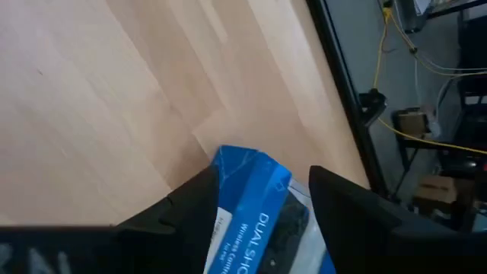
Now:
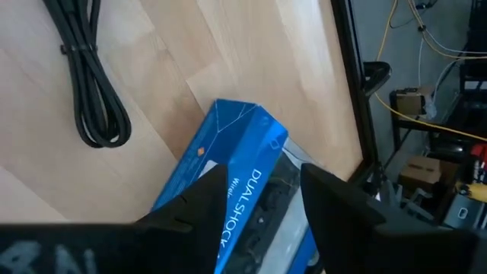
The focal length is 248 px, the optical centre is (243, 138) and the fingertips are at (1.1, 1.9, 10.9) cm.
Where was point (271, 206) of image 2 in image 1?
[281, 247]
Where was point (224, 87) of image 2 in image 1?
[228, 134]
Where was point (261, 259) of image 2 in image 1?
out of view
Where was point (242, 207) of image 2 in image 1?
[252, 252]
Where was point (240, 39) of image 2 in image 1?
[239, 88]
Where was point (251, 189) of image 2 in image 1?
[260, 233]
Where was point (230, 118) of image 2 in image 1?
[234, 164]
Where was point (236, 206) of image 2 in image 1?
[246, 252]
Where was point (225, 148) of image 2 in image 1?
[232, 194]
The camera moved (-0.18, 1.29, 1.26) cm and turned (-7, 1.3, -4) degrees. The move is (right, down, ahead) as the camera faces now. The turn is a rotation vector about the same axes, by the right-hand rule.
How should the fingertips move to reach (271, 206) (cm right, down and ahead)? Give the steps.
Match in image 1: (281, 247)
Lens distortion: small
With the camera's turn undone = (281, 247) rotated by (7, -1.3, 4) degrees = (267, 214)
Disparity in y = 214 - 206 = 8 px, too small to triangulate
Estimated depth: about 23.0 cm
Right of the camera = (x - centre x) * depth / focal length = (271 - 243) * 23.0 / 248 = 2.6 cm
Down from the camera = (y - centre y) * depth / focal length = (206 - 138) * 23.0 / 248 = 6.3 cm
Offset = (right, down, depth) - fingertips = (2.6, 6.3, 23.0) - (1.1, 1.9, 10.9) = (1.5, 4.4, 12.1) cm
Between the fingers? no
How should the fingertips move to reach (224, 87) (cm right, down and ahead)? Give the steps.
Match in image 1: (228, 134)
Lens distortion: small
With the camera's turn undone = (228, 134) rotated by (7, -1.3, 4) degrees = (224, 102)
Disparity in y = 102 - 87 = 15 px
Pixels from centre = 102 - 138 = -36 px
Depth = (focal length * move down - pixels from centre * move ahead) / disparity = (248 * 1.29 - (-36) * 1.26) / 15 = (319.92 - (-45.36)) / 15 = 365.28 / 15 = 24.4 cm
Right of the camera = (x - centre x) * depth / focal length = (224 - 243) * 24.4 / 248 = -1.9 cm
Down from the camera = (y - centre y) * depth / focal length = (87 - 138) * 24.4 / 248 = -5.0 cm
Offset = (right, down, depth) - fingertips = (-1.9, -5.0, 24.4) - (1.1, 1.9, 10.9) = (-3.0, -6.9, 13.5) cm
Between the fingers? no
